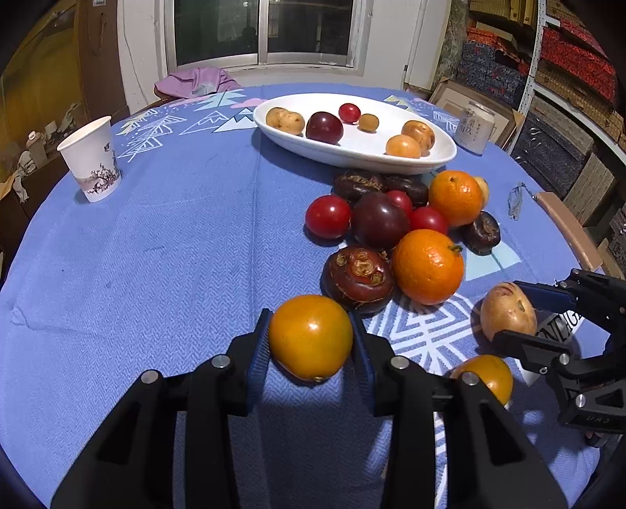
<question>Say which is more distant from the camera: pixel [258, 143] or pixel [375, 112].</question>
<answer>Pixel [375, 112]</answer>
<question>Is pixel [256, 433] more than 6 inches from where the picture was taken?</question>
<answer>Nope</answer>
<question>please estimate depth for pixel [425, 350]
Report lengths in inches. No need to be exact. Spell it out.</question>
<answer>Five inches</answer>
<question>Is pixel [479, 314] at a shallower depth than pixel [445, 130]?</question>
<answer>Yep</answer>
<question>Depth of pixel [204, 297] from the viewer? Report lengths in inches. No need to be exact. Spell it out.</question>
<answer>Five inches</answer>
